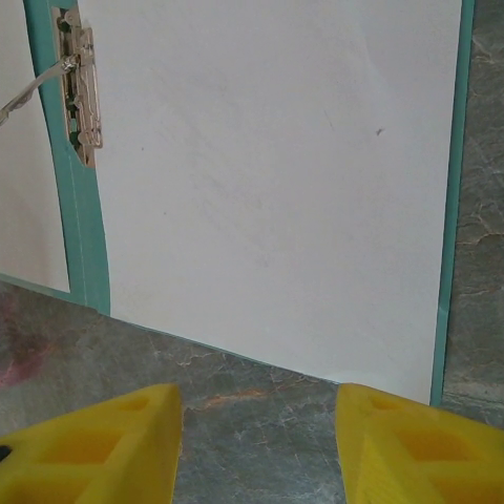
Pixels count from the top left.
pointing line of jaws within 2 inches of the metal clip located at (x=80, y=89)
No
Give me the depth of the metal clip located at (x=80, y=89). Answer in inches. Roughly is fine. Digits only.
10
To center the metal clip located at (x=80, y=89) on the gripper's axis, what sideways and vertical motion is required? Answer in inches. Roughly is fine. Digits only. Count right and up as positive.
-5, 2
